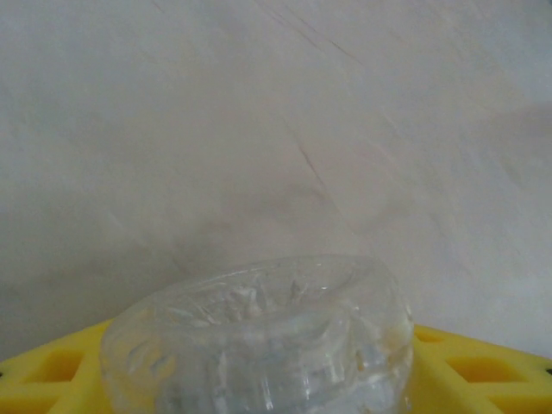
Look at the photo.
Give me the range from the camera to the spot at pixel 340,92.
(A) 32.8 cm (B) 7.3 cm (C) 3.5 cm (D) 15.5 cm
D
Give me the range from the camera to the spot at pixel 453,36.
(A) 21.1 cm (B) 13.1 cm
A
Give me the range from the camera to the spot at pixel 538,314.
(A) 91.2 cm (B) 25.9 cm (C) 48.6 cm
B
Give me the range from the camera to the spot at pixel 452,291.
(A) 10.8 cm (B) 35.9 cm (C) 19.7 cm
C
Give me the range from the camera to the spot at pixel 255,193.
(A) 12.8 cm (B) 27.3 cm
A
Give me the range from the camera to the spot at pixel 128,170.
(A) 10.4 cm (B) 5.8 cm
A
